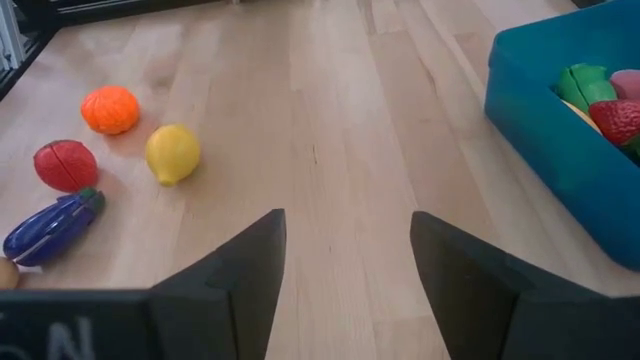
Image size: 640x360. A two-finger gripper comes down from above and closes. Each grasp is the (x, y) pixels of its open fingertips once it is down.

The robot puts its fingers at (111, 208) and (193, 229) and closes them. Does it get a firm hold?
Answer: No

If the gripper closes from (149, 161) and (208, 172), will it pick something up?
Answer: Yes

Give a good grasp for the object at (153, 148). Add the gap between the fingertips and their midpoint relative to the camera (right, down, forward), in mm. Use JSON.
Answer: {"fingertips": [[157, 202], [198, 133]], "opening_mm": 79, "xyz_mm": [-124, -11, 290]}

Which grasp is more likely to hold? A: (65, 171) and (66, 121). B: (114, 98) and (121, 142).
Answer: B

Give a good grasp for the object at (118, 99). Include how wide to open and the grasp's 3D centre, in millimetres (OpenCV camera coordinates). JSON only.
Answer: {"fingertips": [[85, 133], [148, 110]], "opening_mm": 67, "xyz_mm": [-213, -59, 342]}

